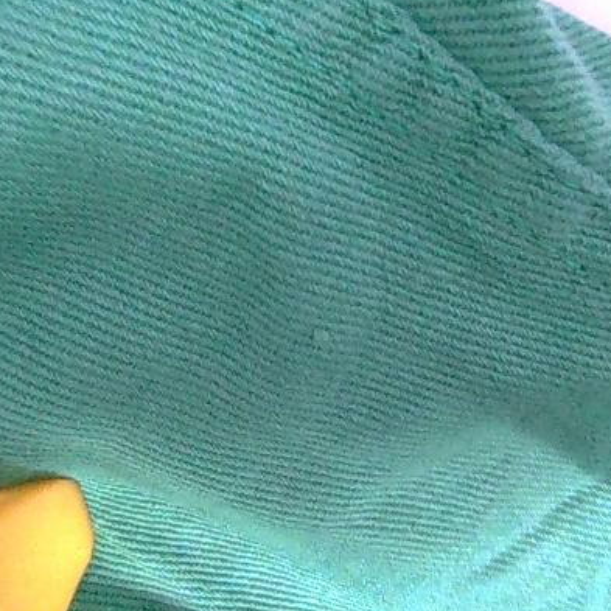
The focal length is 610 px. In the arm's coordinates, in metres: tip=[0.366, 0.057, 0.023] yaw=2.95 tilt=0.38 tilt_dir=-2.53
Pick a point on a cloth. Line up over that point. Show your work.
Cloth: at (283, 233)
Spot straight below the gripper: (355, 507)
Gap right in the image ~ -0.010 m
Gap up in the image ~ 0.043 m
Image right, in the arm's axes = (cos(yaw), sin(yaw)) = (cos(2.95), sin(2.95)) = (-0.982, 0.190)
Image up, in the arm's axes = (-sin(yaw), cos(yaw)) = (-0.190, -0.982)
Move = gap right * image right + gap up * image up = -0.010 * (-0.982, 0.190) + 0.043 * (-0.190, -0.982) = (0.002, -0.044) m
Goal = tip + move = (0.366, 0.057) + (0.002, -0.044) = (0.368, 0.013) m
Distance to move = sqrt(0.002**2 + (-0.044)**2) = 0.044 m
Lined up to begin with (within 0.02 m)? 0.044 >= 0.02, so no
